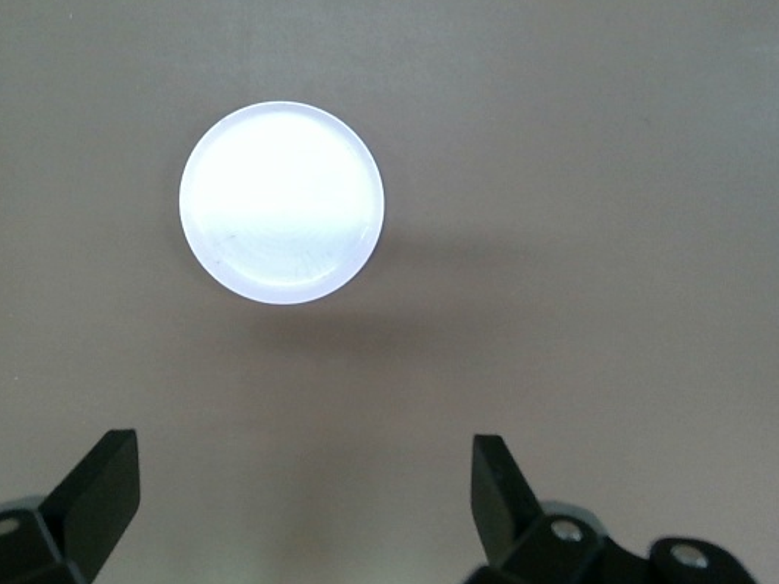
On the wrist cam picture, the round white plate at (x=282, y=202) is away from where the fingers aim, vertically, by 5.3 cm up.
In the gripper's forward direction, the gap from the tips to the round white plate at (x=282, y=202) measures 37.1 cm.
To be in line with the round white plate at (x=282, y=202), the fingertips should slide 4.5 cm to the left.
